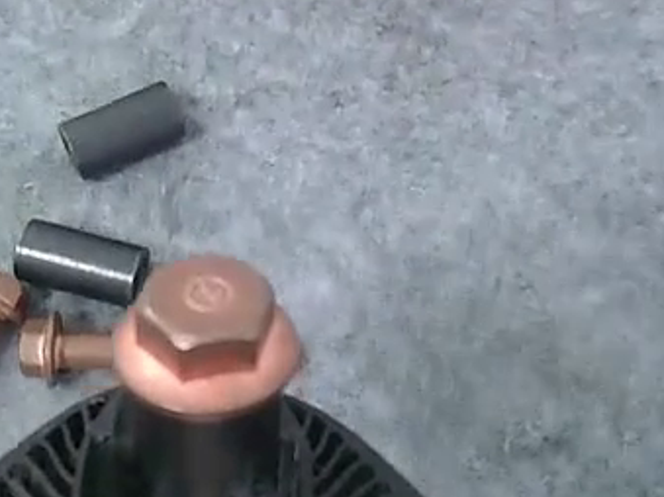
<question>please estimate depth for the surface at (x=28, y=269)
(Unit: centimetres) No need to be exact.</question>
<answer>24 centimetres</answer>
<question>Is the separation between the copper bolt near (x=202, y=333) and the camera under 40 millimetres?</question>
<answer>no</answer>
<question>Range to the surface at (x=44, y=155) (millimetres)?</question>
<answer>263 millimetres</answer>
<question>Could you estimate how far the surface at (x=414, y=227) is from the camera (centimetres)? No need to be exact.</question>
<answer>27 centimetres</answer>
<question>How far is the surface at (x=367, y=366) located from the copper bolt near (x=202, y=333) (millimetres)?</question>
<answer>160 millimetres</answer>
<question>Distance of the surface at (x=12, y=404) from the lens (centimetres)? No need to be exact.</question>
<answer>24 centimetres</answer>
